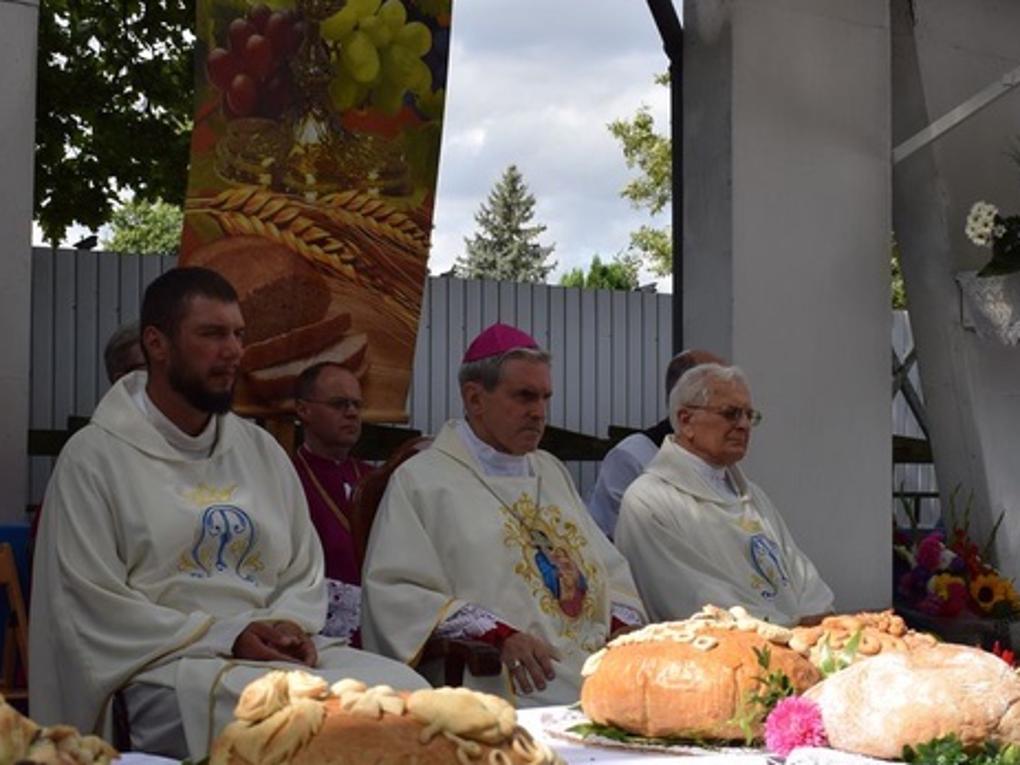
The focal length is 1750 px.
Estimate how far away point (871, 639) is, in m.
3.744
